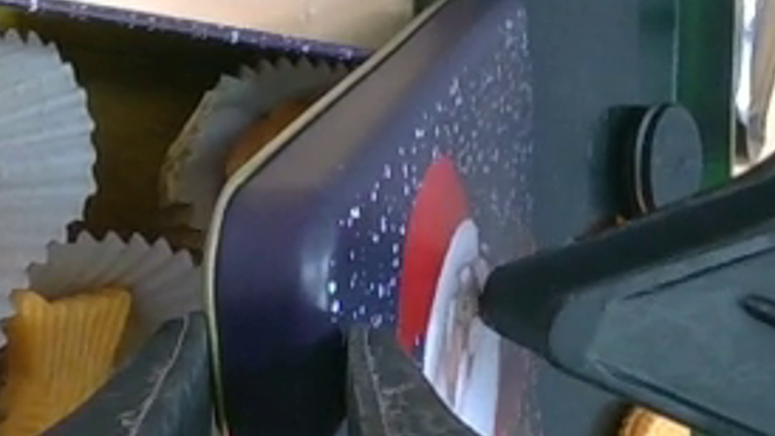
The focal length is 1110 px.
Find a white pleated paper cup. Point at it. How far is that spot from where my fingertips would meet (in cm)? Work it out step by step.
Where the fingertips would meet: pixel (278, 346), depth ≈ 14.9 cm
White pleated paper cup: pixel (261, 89), depth ≈ 19.8 cm
Forward = object depth - fingertip depth = 19.8 - 14.9 = 4.9 cm
Right of the fingertips ≈ -0.5 cm
Down from the fingertips ≈ -4.1 cm
Total distance = sqrt(forward^2 + right^2 + down^2) = sqrt(4.9^2 + (-0.5)^2 + (-4.1)^2) = 6.4 cm
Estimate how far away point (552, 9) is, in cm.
35.7
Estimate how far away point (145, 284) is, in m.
0.183
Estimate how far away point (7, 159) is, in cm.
16.6
